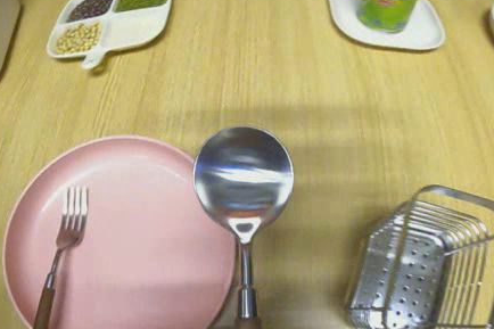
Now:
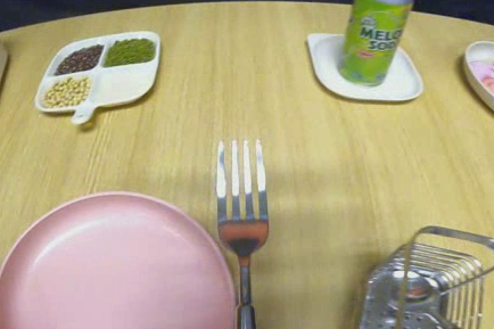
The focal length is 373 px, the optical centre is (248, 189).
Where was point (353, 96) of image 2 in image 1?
[371, 42]
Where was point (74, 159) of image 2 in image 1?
[85, 103]
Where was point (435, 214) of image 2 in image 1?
[449, 169]
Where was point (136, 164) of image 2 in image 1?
[145, 107]
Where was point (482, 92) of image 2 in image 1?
out of view
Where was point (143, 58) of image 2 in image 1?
[156, 3]
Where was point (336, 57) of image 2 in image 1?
[354, 3]
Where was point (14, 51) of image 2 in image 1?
[26, 1]
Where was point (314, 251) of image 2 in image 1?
[321, 199]
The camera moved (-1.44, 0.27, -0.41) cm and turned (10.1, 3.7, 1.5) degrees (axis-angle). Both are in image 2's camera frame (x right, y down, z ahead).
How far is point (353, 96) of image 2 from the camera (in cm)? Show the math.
Match in image 1: (371, 42)
Lens distortion: too large to triangulate
Depth ≈ 40.7 cm
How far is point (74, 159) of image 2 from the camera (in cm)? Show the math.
Match in image 1: (85, 103)
Lens distortion: too large to triangulate
Depth ≈ 36.8 cm
